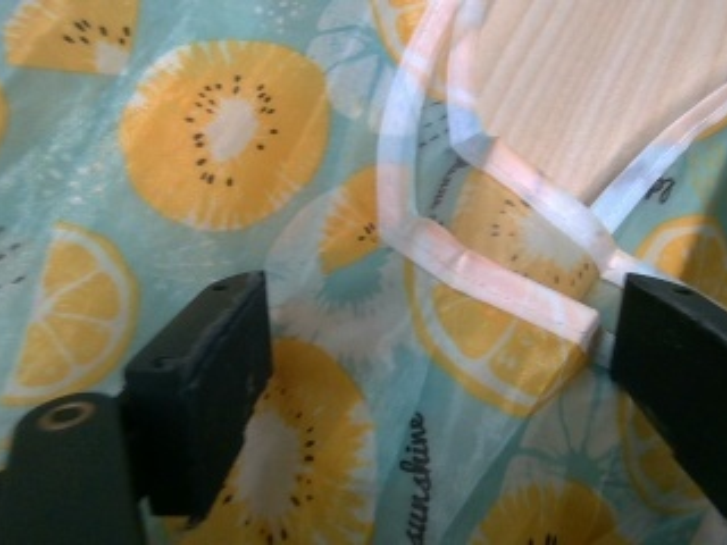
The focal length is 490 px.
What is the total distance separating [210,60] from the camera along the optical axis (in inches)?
4.85

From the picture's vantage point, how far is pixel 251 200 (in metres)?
0.112

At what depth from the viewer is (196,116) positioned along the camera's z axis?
120 millimetres

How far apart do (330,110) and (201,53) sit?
0.037 m

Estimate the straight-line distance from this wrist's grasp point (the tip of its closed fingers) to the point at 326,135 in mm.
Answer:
47

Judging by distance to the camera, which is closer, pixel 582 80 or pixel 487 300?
pixel 487 300

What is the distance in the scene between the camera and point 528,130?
0.110 meters

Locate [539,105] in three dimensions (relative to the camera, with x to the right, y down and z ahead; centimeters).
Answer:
(4.5, -4.3, 12.3)

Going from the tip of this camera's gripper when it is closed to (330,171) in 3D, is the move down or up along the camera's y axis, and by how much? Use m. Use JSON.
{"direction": "up", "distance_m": 0.030}

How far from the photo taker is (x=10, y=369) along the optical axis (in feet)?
0.336

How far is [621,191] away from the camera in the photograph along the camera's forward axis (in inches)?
3.93

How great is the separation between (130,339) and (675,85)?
0.144 meters

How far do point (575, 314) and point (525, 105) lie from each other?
0.196ft

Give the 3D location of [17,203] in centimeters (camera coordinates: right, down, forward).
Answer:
(-7.7, -1.5, 11.5)

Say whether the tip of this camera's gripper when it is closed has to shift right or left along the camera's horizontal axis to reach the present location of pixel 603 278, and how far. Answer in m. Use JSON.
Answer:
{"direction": "right", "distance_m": 0.031}

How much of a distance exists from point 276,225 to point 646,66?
0.341ft

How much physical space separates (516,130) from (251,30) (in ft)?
0.223

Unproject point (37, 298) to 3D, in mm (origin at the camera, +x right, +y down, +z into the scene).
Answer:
(-67, 5, 106)

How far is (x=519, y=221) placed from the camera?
10.1 centimetres

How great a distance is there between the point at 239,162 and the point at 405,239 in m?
0.044

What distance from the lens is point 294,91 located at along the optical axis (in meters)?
0.118

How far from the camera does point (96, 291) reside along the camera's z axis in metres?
0.106

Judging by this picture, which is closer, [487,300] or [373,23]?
[487,300]

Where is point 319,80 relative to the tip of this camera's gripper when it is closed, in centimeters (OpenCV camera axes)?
(-2.8, -5.3, 0.5)
